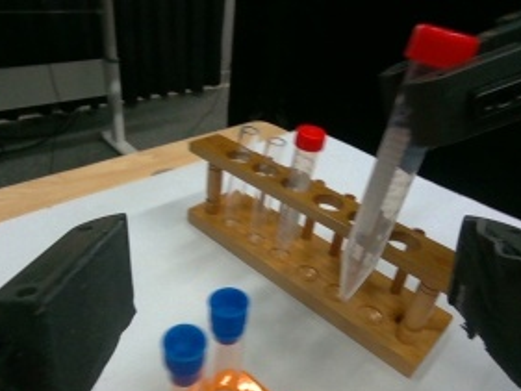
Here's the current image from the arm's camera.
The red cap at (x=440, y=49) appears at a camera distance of 13.4 cm.
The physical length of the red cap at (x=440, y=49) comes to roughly 2.2 cm.
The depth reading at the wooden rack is 29.8 cm.
